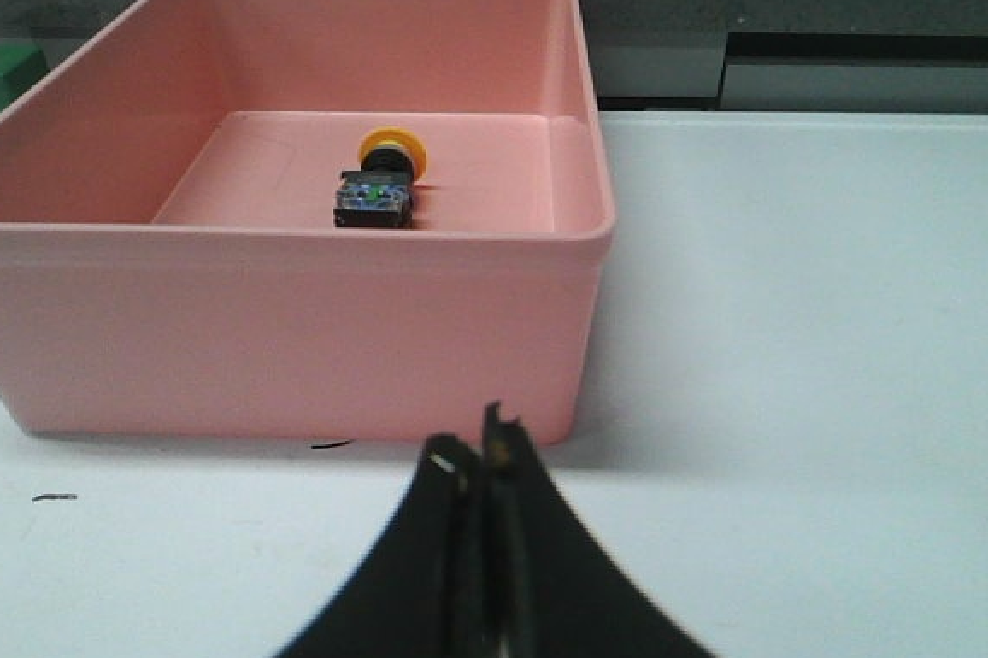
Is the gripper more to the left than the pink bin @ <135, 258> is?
No

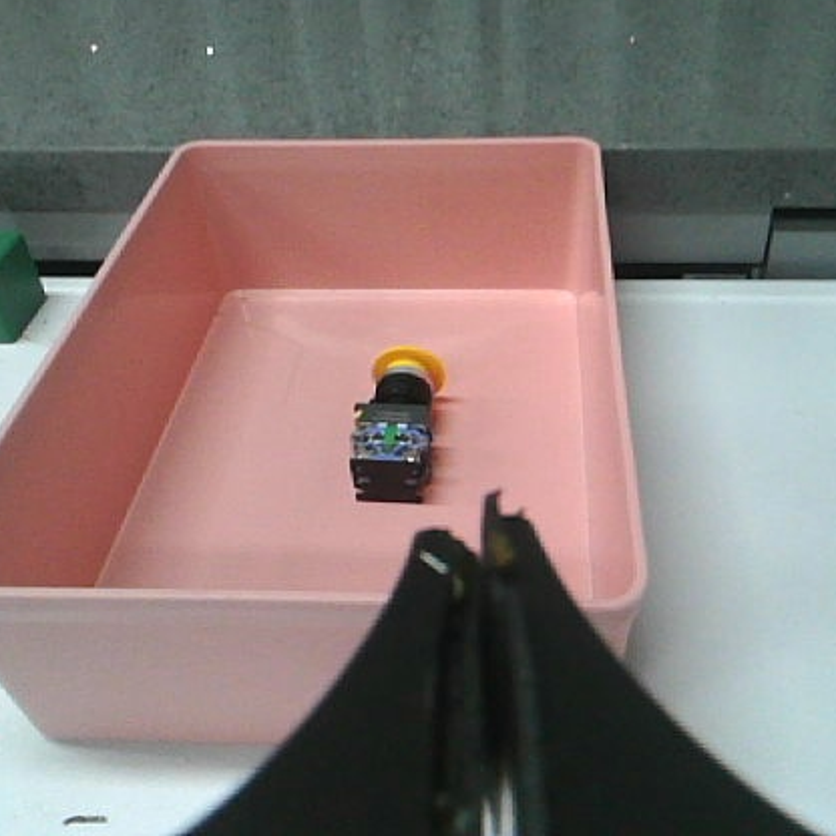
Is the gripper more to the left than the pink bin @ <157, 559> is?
No

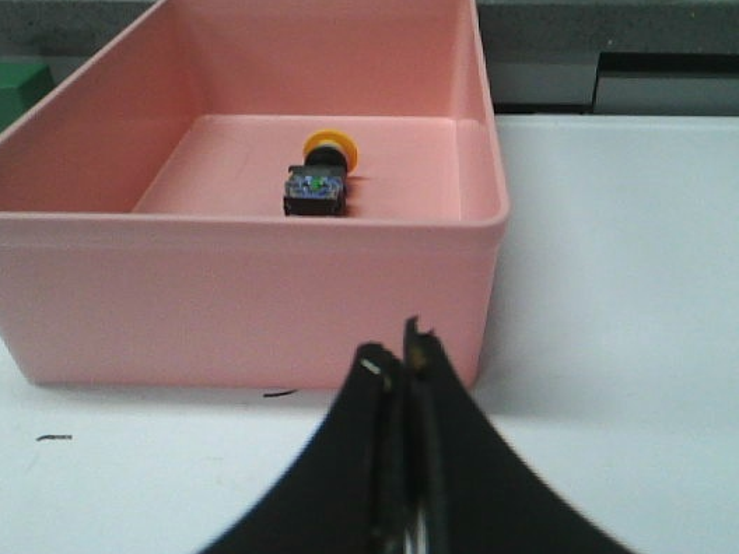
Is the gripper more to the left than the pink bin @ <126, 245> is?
No

